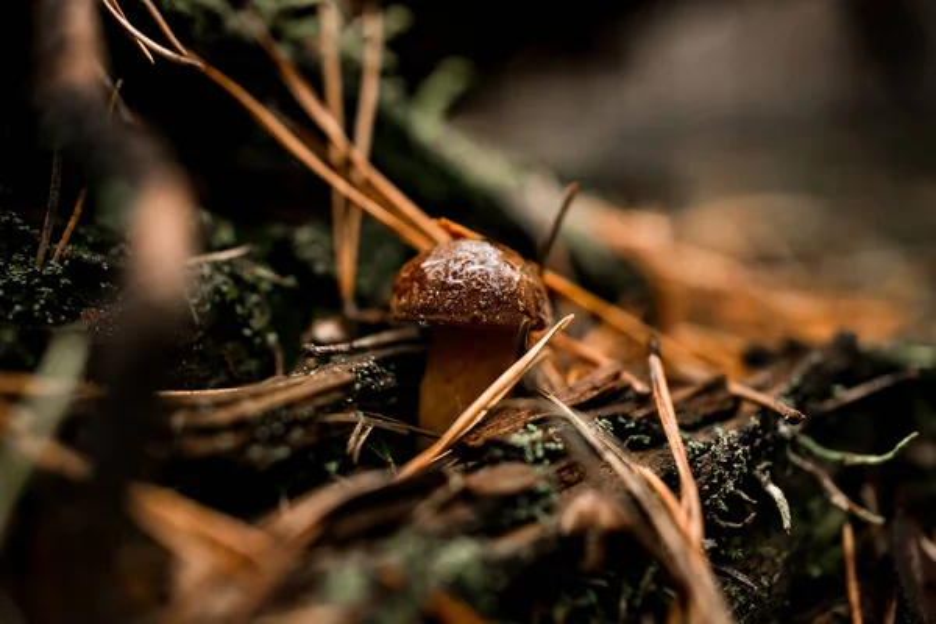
[request] Between the small mushroom @ (467, 319) and the spot at pixel (225, 426), which is further from where the shot was taken?
[reply] Farther: the small mushroom @ (467, 319)
[request] Which of the spot at pixel (216, 0) and the spot at pixel (105, 434) is the camera farther from?
[reply] The spot at pixel (216, 0).
[request] what is distance of the mushroom stem @ (462, 370) to the camera
[reply] 0.175 m.
[request] How much distance separates the camera from the spot at pixel (100, 286)?
[reply] About 0.165 m.
[request] Report the point-to-point distance between the mushroom stem @ (462, 370) and the small mushroom @ (467, 319).
[reply] That's roughly 0.016 m.
